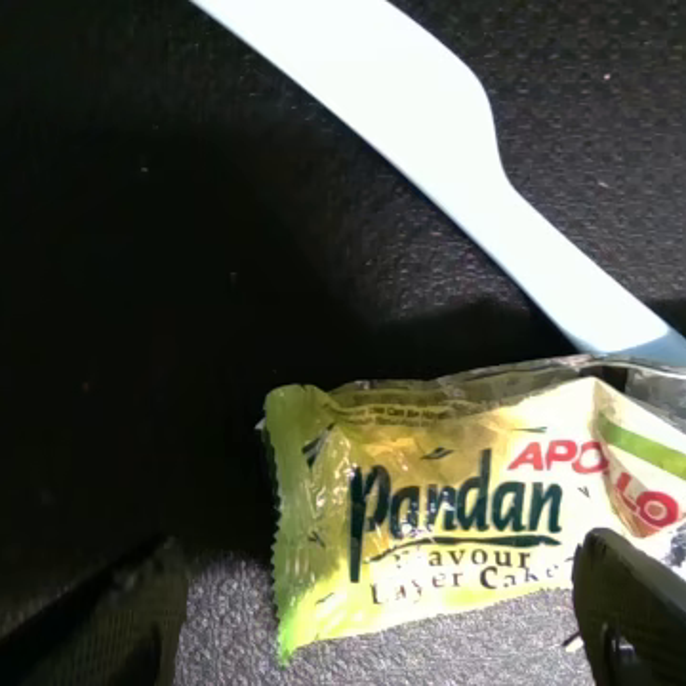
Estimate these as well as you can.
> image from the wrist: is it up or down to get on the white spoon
up
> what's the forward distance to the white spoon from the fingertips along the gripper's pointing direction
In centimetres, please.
5.2
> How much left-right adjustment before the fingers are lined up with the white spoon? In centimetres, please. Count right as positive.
-0.5
